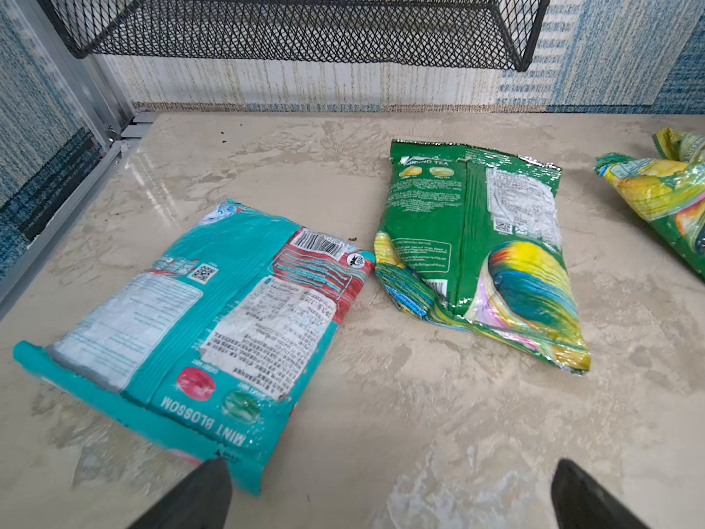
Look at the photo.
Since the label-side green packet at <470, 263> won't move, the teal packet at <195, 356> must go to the right in the image to meet it.
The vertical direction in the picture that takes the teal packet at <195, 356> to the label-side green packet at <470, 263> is up.
